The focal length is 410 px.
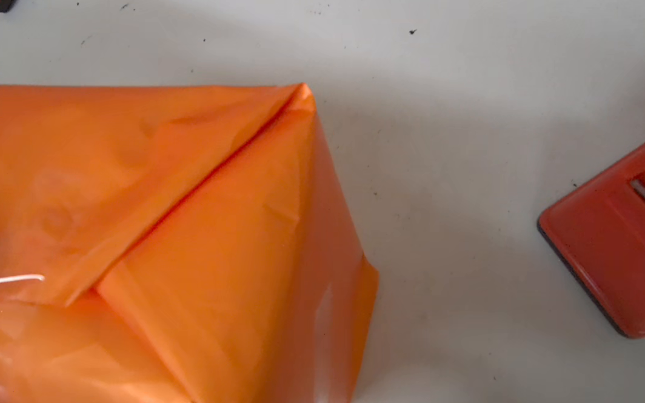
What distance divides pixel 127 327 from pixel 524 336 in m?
0.173

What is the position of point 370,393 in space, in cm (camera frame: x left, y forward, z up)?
(-2.2, 18.9, -8.5)

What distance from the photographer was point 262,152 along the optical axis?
8.7cm

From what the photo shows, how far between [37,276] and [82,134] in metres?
0.036

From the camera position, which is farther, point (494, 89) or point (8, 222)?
point (494, 89)

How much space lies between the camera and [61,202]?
3.52 inches

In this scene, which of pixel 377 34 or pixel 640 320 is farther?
pixel 377 34

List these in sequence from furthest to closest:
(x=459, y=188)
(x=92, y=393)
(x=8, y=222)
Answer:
(x=459, y=188) → (x=8, y=222) → (x=92, y=393)

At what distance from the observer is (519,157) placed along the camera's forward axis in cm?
21.6

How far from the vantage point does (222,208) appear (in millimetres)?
81

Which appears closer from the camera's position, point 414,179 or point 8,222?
point 8,222

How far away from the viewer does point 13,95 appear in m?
0.114

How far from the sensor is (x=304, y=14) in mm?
285

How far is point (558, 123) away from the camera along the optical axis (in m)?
0.219

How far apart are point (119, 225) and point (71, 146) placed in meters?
0.031

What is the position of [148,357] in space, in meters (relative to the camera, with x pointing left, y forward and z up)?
(0.031, 0.070, -0.026)

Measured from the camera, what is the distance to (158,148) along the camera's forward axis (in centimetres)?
9.2

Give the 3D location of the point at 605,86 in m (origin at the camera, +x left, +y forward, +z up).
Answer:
(-0.148, 0.221, 0.056)

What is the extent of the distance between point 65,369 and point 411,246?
6.59 inches

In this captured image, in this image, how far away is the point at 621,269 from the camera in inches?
6.27

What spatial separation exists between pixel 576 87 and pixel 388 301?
0.482ft

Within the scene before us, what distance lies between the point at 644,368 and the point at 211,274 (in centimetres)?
19.0

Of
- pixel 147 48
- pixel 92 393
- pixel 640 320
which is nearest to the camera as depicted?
pixel 92 393
